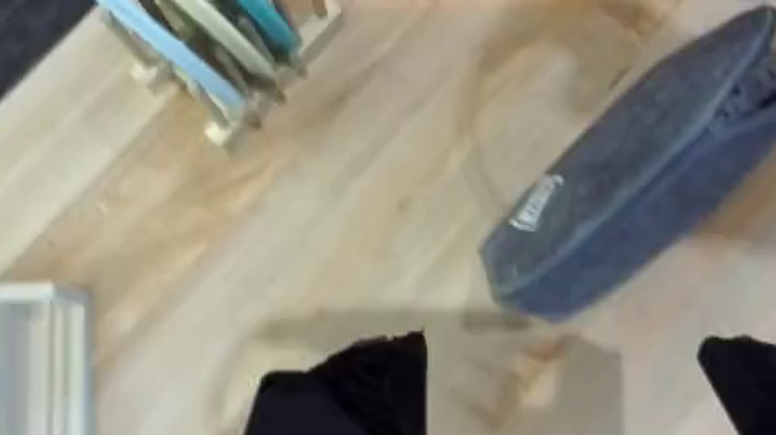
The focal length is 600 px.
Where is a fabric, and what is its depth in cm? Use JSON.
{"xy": [692, 126], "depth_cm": 32.5}
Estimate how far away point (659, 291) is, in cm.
40.6
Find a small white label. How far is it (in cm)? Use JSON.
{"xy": [526, 217], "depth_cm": 36.3}
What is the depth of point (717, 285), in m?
0.407
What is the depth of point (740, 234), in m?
0.411
